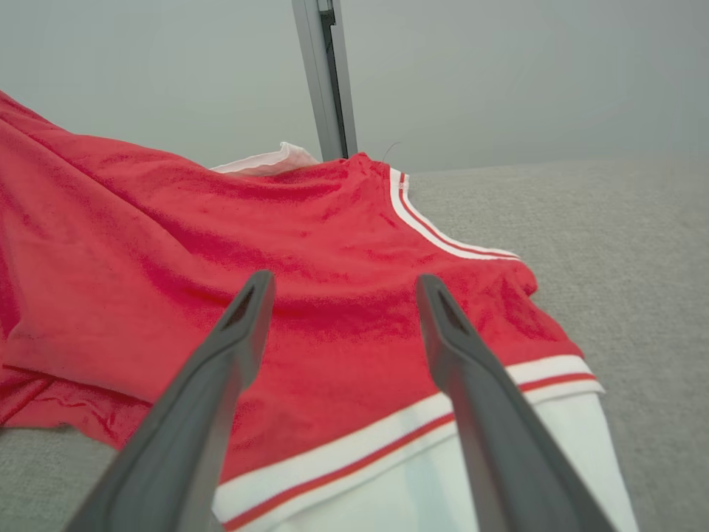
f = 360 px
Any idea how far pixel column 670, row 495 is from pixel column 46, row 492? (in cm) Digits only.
23.6
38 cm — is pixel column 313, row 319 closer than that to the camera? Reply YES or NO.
YES
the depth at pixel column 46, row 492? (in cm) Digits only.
14.1
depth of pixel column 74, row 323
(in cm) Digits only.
18.5
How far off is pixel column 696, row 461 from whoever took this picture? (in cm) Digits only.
12.5
